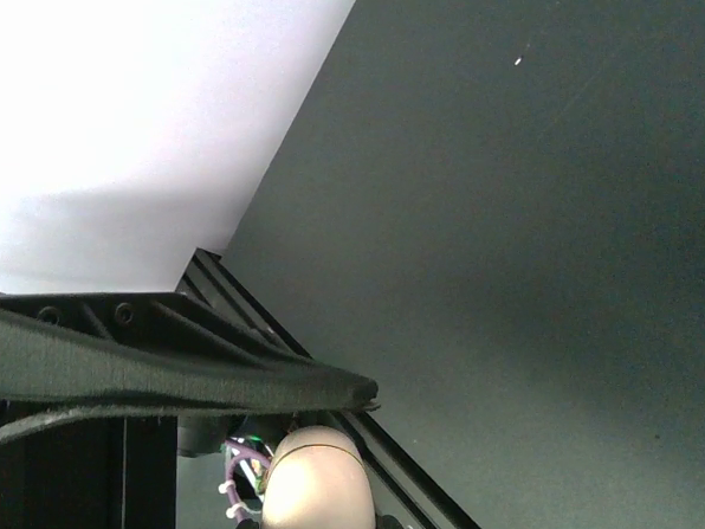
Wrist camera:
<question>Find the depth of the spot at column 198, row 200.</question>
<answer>The spot at column 198, row 200 sits about 0.663 m away.</answer>
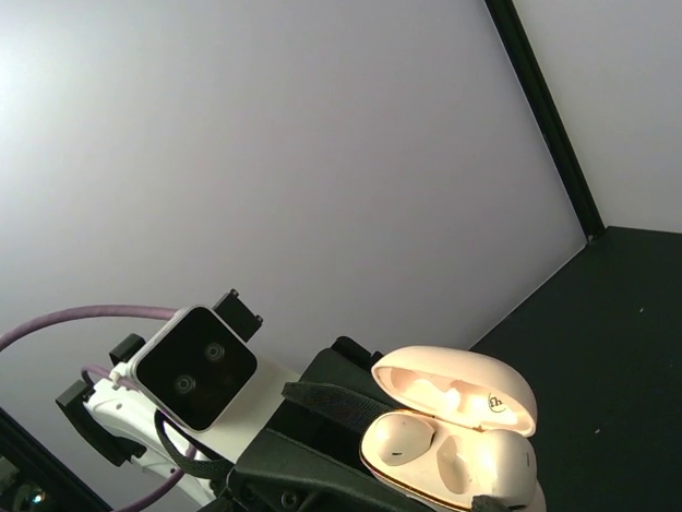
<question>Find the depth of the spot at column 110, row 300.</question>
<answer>The spot at column 110, row 300 sits about 0.672 m away.</answer>
